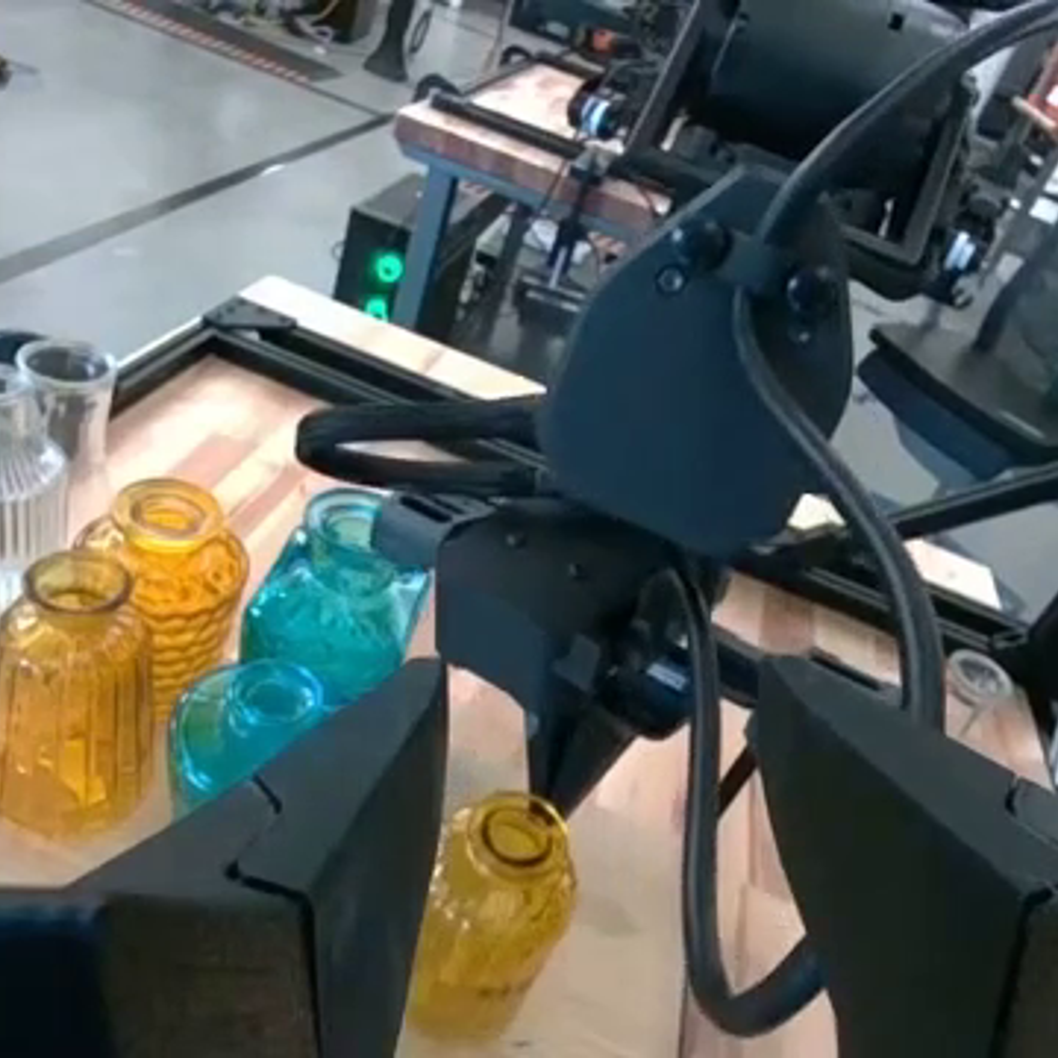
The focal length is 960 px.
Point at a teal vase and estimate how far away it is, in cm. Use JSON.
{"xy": [330, 618], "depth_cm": 38.0}
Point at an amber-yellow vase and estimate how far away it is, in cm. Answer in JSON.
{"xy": [63, 753], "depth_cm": 35.4}
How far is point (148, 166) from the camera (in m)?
3.40
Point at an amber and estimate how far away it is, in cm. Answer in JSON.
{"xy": [501, 900], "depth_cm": 29.8}
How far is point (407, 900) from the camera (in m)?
0.09
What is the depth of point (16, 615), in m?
0.33
